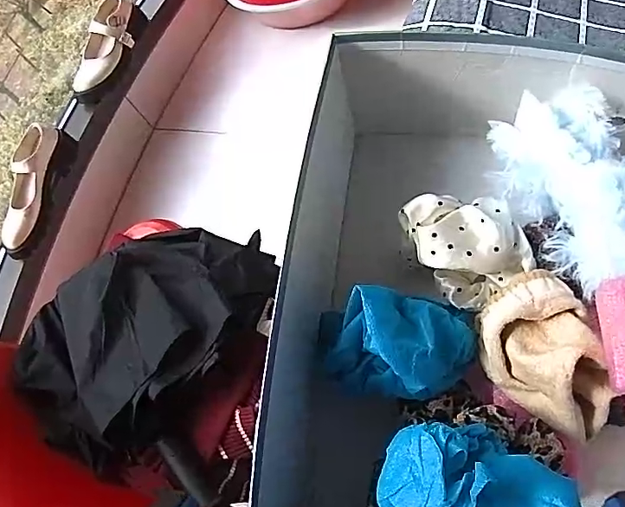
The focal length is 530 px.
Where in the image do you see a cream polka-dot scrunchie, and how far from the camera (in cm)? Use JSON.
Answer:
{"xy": [469, 239], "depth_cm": 25.8}

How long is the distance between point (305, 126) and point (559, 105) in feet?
2.754

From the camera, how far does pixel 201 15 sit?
1224 millimetres

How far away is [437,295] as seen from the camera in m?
0.313

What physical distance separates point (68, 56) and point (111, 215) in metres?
0.374

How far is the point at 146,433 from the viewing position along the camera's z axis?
0.526 m

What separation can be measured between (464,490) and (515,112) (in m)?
0.244

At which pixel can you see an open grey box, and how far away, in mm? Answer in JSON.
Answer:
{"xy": [292, 282], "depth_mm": 242}

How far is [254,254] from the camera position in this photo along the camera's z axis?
60.2 centimetres

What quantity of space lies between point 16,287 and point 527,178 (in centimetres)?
91.5

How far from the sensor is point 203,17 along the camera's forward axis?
1231 millimetres

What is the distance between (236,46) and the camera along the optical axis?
1230mm

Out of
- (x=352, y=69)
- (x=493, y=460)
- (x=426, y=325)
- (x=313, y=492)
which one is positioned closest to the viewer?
(x=493, y=460)

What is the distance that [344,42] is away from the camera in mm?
289

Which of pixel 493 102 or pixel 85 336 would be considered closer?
pixel 493 102

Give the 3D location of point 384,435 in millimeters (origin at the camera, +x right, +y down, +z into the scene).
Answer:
(40, 102, 286)

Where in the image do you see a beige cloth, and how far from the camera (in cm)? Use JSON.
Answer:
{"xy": [543, 343], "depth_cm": 22.7}

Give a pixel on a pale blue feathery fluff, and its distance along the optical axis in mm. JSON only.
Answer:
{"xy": [595, 178], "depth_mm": 233}

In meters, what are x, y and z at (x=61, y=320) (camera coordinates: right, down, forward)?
(-0.304, 0.067, 0.587)

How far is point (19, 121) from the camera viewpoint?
1002 millimetres

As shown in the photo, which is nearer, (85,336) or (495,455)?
(495,455)
